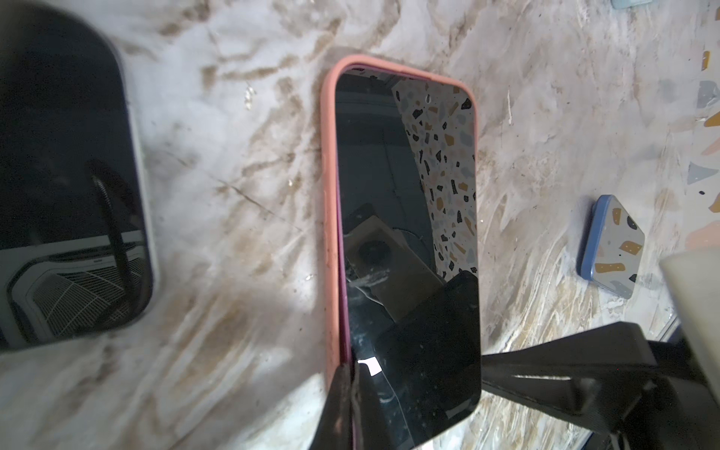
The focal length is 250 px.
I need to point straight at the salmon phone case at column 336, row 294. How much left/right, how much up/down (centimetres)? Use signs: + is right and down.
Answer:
-0.6, -3.0
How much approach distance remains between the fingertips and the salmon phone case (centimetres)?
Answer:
1.0
